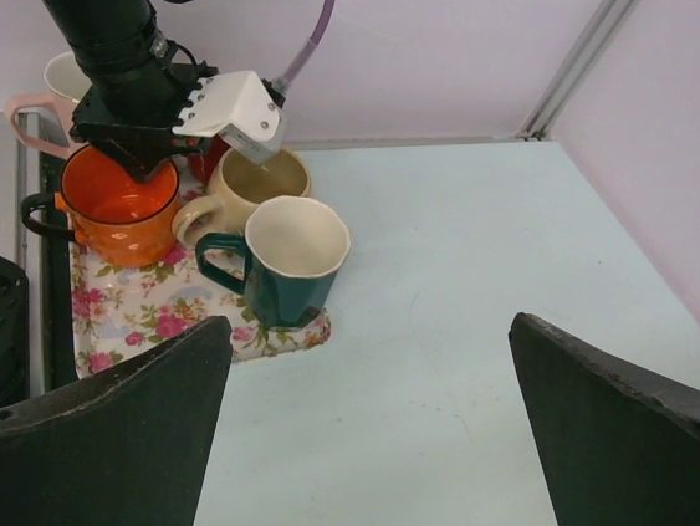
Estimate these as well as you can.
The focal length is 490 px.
Relative to the camera, the pink mug at <39, 98> sits at a depth of 417 mm.
The camera depth at the teal mug at <287, 261> is 391 mm.
In the real scene, the teal mug at <287, 261> and the surface at <187, 31> are separated by 307 mm, point to point.
The Euclidean distance from the pink mug at <39, 98> to the cream mug at <250, 183> measures 188 mm.
